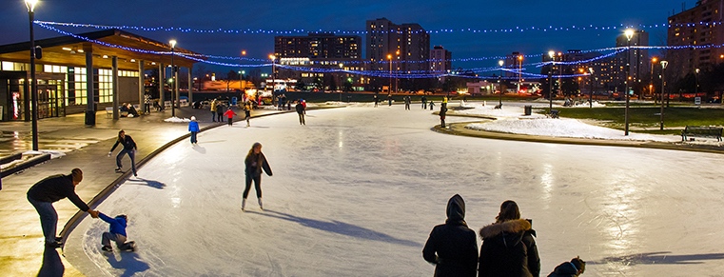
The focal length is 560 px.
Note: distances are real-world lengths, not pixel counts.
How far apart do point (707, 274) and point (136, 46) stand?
3294 cm

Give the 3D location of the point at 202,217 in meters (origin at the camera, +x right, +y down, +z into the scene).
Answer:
(-2.99, 1.48, 10.53)

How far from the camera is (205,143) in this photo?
2303 cm

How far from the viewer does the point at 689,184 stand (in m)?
14.1

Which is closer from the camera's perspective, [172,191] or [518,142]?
[172,191]

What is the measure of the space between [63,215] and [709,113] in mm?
46703

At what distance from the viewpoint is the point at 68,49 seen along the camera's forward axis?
30.6m

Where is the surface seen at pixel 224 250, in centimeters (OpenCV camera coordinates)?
(-208, 169, 849)

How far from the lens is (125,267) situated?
765 cm

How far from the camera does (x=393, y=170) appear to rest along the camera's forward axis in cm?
1612

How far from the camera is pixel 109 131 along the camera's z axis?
26234 mm

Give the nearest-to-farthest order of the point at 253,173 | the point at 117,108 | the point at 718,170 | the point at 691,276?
the point at 691,276
the point at 253,173
the point at 718,170
the point at 117,108

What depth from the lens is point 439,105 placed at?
218ft

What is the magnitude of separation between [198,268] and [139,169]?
9.21 metres

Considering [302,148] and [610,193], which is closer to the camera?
[610,193]

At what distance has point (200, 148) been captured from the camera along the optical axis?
21266 millimetres

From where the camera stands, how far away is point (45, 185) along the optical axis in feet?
25.6

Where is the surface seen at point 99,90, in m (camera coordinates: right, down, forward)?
(-21.44, -3.88, 46.00)

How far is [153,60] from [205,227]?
3895 centimetres

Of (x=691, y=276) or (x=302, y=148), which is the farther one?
(x=302, y=148)

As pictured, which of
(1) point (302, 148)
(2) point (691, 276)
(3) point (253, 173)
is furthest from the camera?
(1) point (302, 148)

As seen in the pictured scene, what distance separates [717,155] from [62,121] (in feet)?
108

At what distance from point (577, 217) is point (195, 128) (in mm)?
15880
